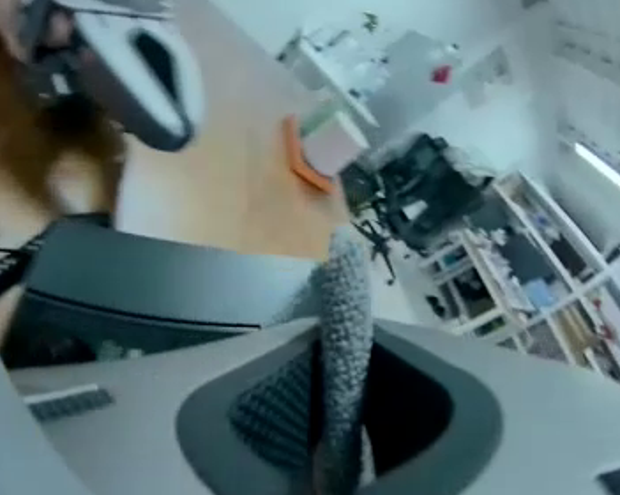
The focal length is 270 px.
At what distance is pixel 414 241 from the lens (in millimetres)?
1832

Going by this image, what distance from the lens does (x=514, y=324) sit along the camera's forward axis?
7.846ft

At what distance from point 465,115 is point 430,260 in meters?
1.739

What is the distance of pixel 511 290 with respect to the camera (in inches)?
82.88

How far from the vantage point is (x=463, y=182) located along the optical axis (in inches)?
59.22

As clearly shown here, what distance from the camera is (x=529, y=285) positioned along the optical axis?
2.095m

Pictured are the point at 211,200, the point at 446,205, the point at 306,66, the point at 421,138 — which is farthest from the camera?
the point at 421,138

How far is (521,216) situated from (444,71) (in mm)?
1893

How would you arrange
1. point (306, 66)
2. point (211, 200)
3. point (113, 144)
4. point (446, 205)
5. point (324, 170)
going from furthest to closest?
1. point (446, 205)
2. point (306, 66)
3. point (324, 170)
4. point (211, 200)
5. point (113, 144)

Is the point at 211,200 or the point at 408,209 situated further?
the point at 408,209

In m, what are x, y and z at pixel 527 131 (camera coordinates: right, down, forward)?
(2.685, -1.313, 2.424)

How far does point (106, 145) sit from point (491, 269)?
2787mm

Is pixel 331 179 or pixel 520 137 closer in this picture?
pixel 331 179

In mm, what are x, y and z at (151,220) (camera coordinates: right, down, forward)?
(-120, -16, 191)

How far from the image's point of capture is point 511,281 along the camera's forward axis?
2.196m

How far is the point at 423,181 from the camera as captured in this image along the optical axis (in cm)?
176.7

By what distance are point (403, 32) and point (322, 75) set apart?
4.158ft

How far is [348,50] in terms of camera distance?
1.323 metres

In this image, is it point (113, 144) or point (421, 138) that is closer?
point (113, 144)

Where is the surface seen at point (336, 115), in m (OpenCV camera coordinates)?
(0.041, -0.220, 0.410)

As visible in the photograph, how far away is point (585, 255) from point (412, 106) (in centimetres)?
261.1

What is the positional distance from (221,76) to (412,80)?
209.8 cm

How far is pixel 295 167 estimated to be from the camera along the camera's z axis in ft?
1.257
